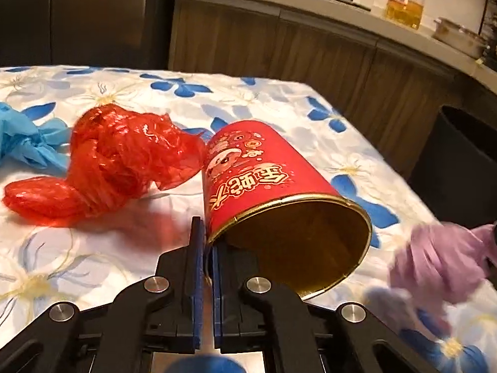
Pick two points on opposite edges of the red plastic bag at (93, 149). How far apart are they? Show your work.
Physical size: about 5.7 cm
Edges: (81, 116), (117, 209)
Apparent size = sqrt((117 - 81)^2 + (209 - 116)^2) = 100 px
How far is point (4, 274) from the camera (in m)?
0.135
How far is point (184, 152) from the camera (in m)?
0.160
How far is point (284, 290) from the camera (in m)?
0.075
